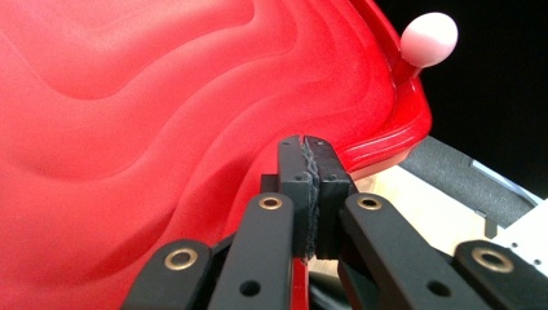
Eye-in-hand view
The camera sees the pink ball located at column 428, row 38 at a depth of 16.6 cm.
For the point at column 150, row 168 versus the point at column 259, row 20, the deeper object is the point at column 259, row 20.
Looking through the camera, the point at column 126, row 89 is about 10.3 cm away.
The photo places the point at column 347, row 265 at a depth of 7.8 cm.
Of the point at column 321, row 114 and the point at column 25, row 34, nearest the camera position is the point at column 25, row 34.
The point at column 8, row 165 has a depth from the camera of 8.0 cm.
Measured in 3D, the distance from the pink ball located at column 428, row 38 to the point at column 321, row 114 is 8.3 cm.
